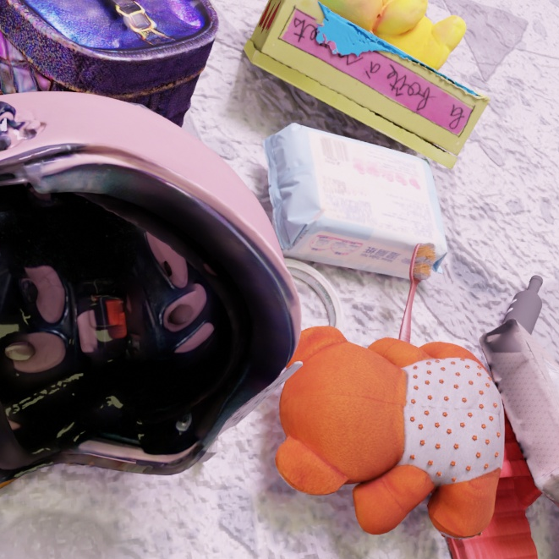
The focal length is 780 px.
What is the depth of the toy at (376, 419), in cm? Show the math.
Edges: (278, 448), (505, 448)
True size ≈ 17.1 cm
Size in the image = 505 - 278 = 227 px
Distance = focal length × true size / size in the image = 780 × 17.1 / 227 = 58.8 cm
